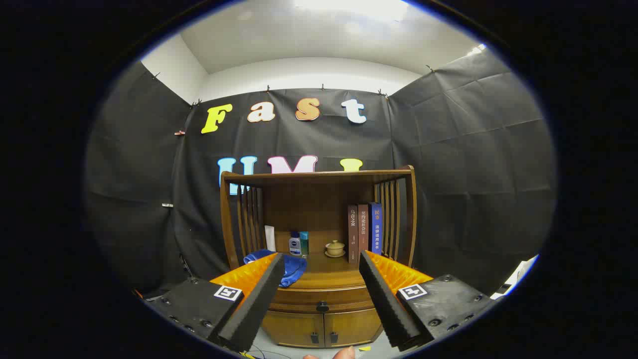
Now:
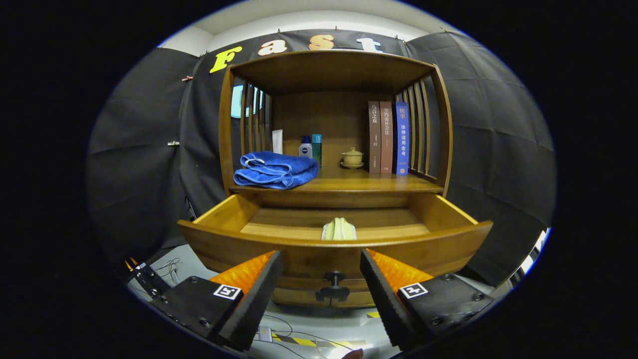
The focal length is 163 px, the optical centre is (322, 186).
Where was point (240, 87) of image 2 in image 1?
[231, 159]
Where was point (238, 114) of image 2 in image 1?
hidden
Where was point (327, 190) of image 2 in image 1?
[315, 290]
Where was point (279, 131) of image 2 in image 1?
[271, 227]
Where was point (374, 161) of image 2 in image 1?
[352, 255]
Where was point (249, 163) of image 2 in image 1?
hidden
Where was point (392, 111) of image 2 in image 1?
[368, 213]
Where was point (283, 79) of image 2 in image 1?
[273, 183]
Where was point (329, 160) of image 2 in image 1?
[315, 248]
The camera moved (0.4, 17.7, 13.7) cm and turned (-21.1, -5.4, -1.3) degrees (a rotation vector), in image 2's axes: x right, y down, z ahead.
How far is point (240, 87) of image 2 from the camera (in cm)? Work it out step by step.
Same point in image 1: (231, 159)
Lens distortion: too large to triangulate
Depth ~ 82.2 cm
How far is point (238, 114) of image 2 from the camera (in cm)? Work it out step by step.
Same point in image 1: hidden, so can't triangulate
Depth ~ 86.1 cm
